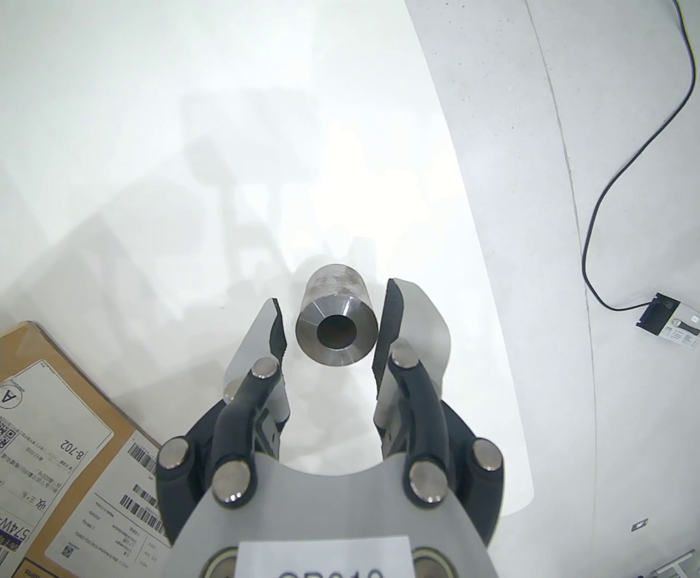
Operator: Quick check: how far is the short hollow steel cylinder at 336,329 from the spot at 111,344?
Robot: 0.18 m
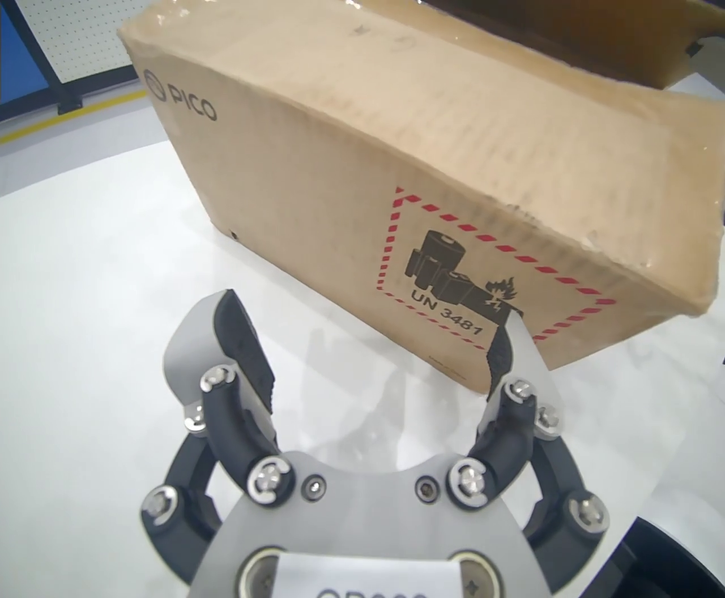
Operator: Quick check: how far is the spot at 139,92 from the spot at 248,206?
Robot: 2.09 m
